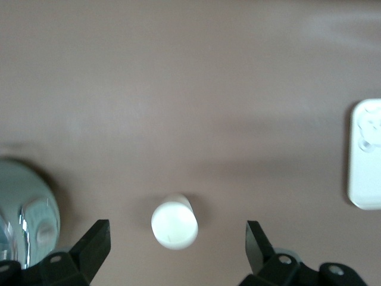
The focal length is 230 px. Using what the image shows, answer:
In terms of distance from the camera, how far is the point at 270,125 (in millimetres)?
464

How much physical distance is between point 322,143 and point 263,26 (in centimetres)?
26.3

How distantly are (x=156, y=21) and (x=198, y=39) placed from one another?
87 millimetres

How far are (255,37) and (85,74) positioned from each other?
338 millimetres

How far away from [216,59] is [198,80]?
5.3cm

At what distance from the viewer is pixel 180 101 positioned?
0.46m

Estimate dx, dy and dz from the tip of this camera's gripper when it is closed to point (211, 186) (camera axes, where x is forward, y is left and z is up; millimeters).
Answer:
(311, -50, -22)

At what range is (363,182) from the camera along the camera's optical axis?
0.47 metres

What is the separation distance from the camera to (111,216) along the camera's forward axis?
1.572 ft

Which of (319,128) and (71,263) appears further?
(319,128)

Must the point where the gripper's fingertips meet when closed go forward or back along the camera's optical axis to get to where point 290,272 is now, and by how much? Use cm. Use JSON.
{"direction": "back", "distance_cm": 6.8}

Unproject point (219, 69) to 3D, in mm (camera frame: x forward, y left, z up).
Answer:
(451, -54, 149)

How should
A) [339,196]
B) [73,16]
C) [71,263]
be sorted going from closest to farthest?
[71,263] < [73,16] < [339,196]

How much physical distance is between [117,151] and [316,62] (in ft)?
1.42

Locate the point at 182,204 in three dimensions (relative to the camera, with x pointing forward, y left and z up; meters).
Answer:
(0.401, 0.018, -0.101)

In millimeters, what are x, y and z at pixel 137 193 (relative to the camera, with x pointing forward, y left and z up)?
(475, 112, -98)

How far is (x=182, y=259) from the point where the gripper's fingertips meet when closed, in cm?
37.5

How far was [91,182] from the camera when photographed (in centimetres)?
47.1

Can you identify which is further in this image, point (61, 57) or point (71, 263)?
point (61, 57)

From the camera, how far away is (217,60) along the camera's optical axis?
1.474ft

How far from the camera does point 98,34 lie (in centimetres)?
44.0

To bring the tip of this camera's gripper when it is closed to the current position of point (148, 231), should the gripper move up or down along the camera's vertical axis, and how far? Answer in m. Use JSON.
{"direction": "down", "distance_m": 0.118}

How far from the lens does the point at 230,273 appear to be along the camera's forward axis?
496 millimetres

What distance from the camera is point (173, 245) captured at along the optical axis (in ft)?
1.29

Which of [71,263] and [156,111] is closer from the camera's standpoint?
[71,263]

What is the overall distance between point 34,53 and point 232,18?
38.8cm

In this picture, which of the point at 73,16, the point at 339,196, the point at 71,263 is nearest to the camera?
the point at 71,263
